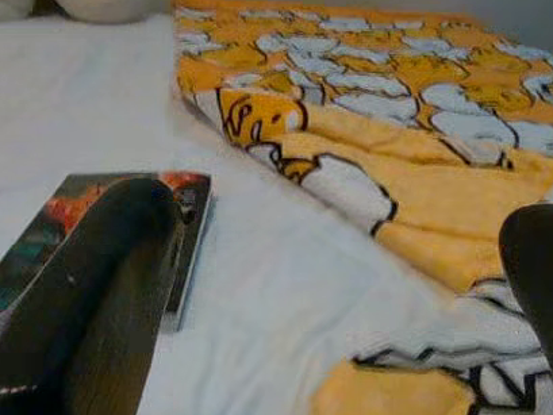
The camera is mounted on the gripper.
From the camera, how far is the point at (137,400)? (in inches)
3.3 in
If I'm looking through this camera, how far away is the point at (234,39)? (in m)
1.020 m
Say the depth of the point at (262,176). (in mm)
567 mm
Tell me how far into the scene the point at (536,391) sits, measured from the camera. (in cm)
29.6 cm
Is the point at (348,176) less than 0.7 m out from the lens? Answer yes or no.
Yes
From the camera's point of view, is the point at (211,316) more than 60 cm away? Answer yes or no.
No
